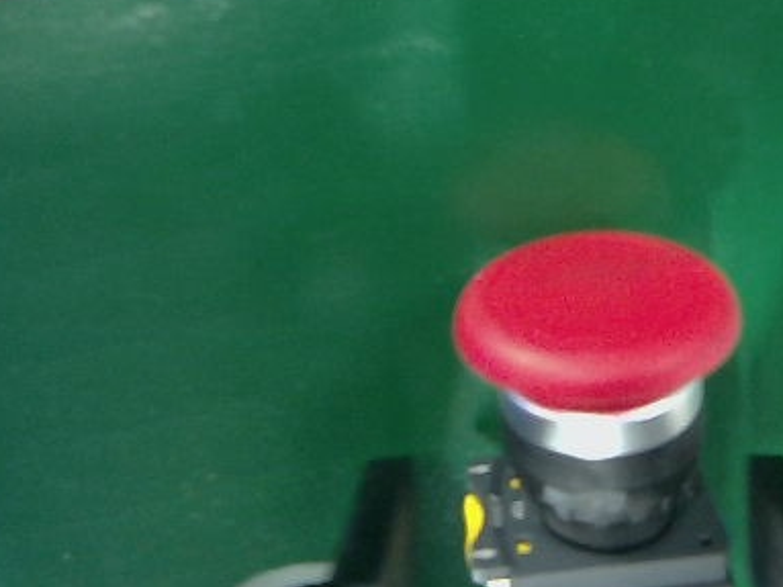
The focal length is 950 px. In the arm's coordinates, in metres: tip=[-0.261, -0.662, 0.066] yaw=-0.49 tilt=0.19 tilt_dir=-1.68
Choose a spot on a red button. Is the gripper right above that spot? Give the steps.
Red button: pixel (600, 320)
Going straight down, the gripper lands at: (575, 509)
Gap right in the picture ~ 0.000 m
Gap up in the picture ~ 0.044 m
Picture right, in the arm's axes = (cos(yaw), sin(yaw)) = (cos(-0.49), sin(-0.49)) = (0.882, -0.471)
Picture up, in the arm's axes = (-sin(yaw), cos(yaw)) = (0.471, 0.882)
Move = gap right * picture right + gap up * picture up = 0.000 * (0.882, -0.471) + 0.044 * (0.471, 0.882) = (0.021, 0.039) m
New position = tip + move = (-0.261, -0.662) + (0.021, 0.039) = (-0.240, -0.623) m
Distance to move = sqrt(0.021**2 + 0.039**2) = 0.044 m
Lined up (within 0.02 m)? 0.044 >= 0.02, so no
